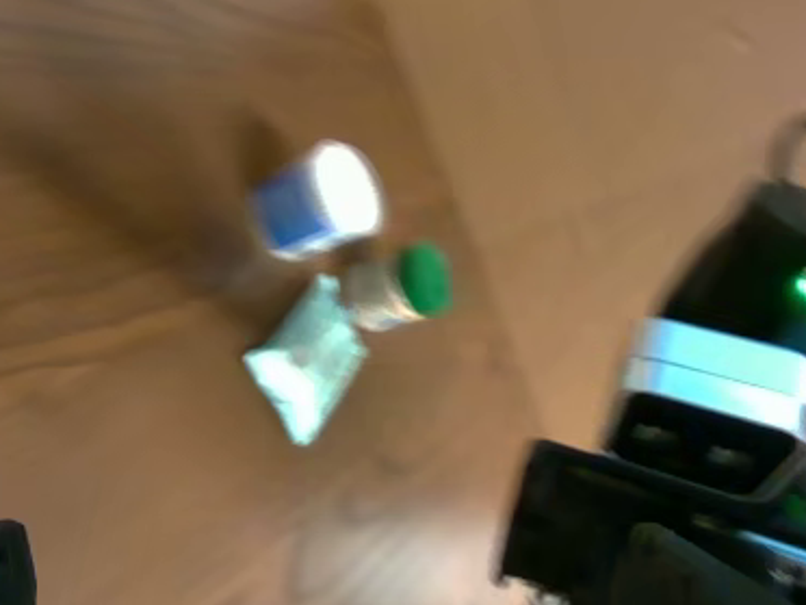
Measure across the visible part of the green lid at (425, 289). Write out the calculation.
Actual span ~ 6.5 cm
Endpoints: (425, 243), (425, 315)
Span in the image = 315 - 243 = 72 px
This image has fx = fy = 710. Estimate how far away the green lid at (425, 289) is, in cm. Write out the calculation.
Depth = focal length * actual span / span in the image = 710 * 6.5 / 72 = 64.1 cm
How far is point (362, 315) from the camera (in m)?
0.658
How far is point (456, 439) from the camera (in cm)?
76.9
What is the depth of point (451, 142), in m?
0.938
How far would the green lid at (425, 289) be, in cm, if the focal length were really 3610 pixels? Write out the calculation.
Depth = focal length * actual span / span in the image = 3610 * 6.5 / 72 = 325.9 cm
